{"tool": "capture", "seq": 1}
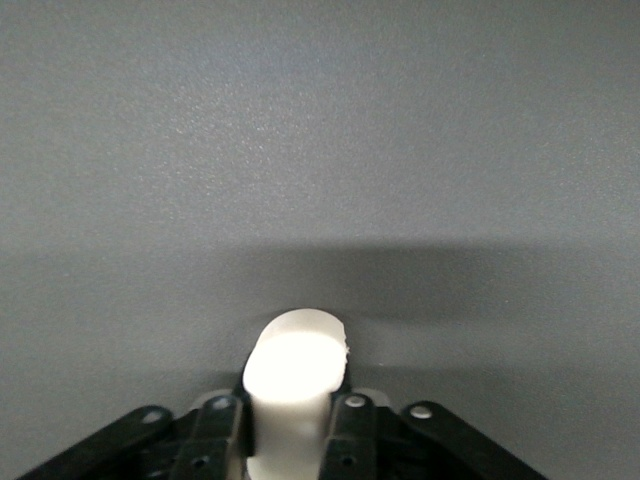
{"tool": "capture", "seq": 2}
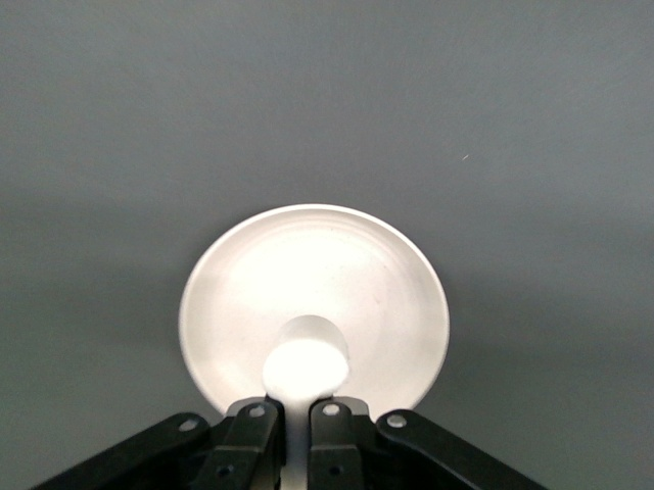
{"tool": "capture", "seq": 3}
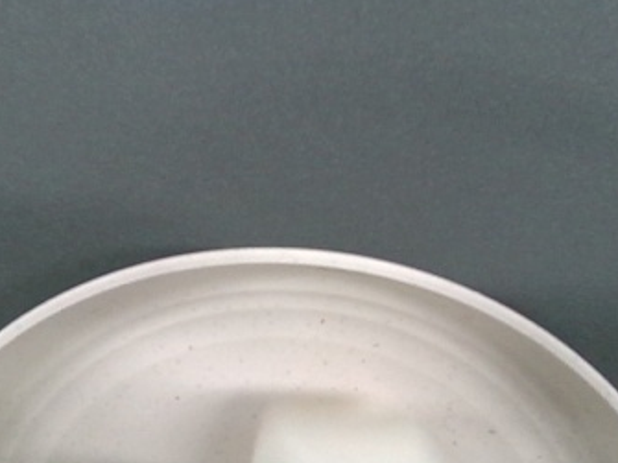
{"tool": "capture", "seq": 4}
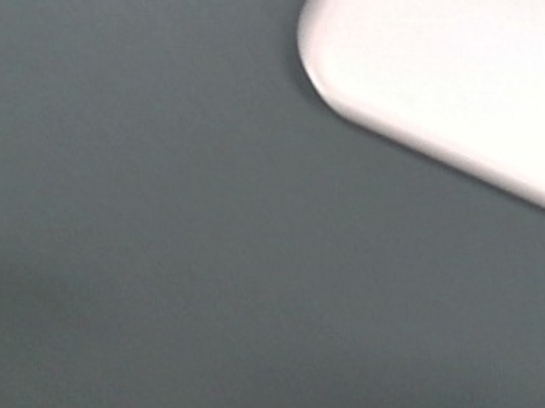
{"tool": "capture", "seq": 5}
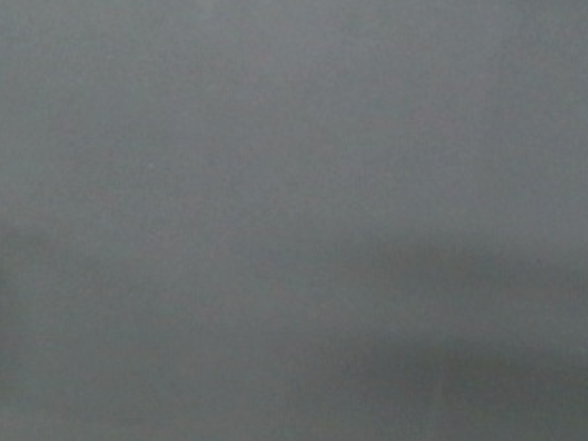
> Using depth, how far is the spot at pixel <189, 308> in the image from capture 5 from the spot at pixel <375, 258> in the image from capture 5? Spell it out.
Fifteen centimetres.
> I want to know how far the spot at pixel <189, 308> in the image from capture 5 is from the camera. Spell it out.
Sixty centimetres.
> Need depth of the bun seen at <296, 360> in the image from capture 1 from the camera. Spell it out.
Thirteen centimetres.
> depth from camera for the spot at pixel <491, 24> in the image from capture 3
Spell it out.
Sixteen centimetres.
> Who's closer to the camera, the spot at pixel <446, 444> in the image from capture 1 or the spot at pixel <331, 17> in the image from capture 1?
The spot at pixel <446, 444> in the image from capture 1.
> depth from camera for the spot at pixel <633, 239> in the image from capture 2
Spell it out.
Thirty-one centimetres.
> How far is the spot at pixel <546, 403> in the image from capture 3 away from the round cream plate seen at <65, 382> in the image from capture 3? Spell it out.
Eleven centimetres.
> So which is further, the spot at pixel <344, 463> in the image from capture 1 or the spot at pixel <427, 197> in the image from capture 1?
The spot at pixel <427, 197> in the image from capture 1.
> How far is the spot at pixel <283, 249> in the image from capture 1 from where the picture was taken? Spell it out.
Fifteen centimetres.
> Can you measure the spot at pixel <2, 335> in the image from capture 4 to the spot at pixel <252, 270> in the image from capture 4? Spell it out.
Fourteen centimetres.
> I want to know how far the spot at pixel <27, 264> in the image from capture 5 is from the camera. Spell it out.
Sixty centimetres.
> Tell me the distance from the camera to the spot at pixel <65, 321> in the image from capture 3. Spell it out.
Sixteen centimetres.
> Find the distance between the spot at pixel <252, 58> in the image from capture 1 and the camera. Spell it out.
Fifteen centimetres.
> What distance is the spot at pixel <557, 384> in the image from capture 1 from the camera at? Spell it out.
Sixteen centimetres.
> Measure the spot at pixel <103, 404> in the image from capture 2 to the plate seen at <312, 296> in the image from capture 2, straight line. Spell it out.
Twenty-one centimetres.
